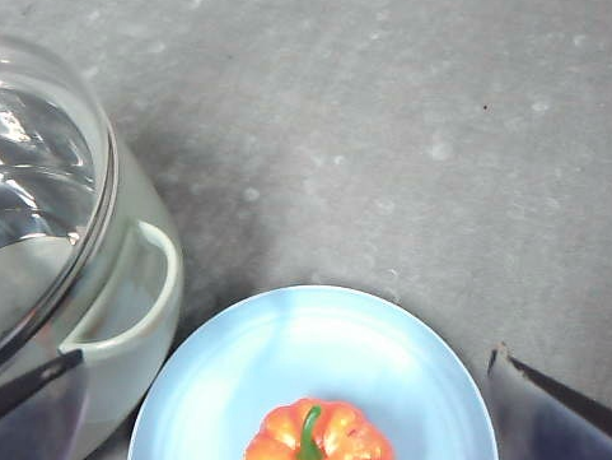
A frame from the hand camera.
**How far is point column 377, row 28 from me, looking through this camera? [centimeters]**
Looks like 51.8 centimeters.

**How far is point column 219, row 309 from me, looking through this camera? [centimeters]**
Looks like 38.3 centimeters.

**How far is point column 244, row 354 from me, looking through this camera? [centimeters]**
Looks like 35.8 centimeters.

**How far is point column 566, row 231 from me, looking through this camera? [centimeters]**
Looks like 39.2 centimeters.

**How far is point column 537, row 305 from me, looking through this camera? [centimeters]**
Looks like 36.6 centimeters.

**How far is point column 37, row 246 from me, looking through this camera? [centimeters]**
Looks like 39.9 centimeters.

